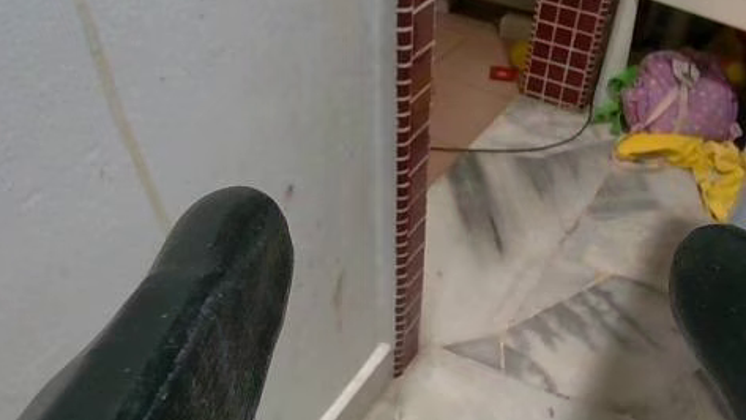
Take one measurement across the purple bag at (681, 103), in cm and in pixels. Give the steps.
Actual size ≈ 18.9 cm
Opposite edges: (679, 132), (685, 52)
Size in pixels = √((685 - 679)² + (132 - 52)²) = 80 px
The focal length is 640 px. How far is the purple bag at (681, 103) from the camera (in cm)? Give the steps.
Depth = focal length × actual size / size in pixels = 640 × 18.9 / 80 = 151.2 cm
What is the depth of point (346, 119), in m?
0.64
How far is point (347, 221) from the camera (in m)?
0.72
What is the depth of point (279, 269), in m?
0.10
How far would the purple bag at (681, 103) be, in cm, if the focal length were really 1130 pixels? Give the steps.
Depth = focal length × actual size / size in pixels = 1130 × 18.9 / 80 = 267.0 cm
